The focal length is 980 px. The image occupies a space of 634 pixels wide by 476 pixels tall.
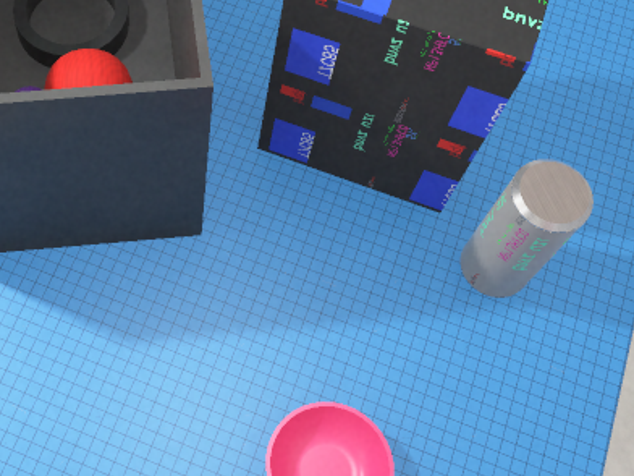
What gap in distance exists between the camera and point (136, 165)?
64.0cm

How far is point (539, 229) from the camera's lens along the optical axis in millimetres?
661

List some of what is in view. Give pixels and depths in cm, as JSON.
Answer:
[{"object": "bowl", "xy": [330, 467], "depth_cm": 70.6}, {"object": "can", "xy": [526, 227], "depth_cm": 66.7}]

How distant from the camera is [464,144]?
70.3cm

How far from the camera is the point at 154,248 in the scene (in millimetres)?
755

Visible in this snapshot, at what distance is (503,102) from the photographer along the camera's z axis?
64.7 cm

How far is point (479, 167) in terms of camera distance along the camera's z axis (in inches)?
32.39

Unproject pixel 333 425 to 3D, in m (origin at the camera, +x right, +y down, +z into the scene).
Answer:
(0.011, 0.132, 0.711)

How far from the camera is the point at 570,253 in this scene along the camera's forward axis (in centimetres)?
80.3

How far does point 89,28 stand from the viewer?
0.823 metres
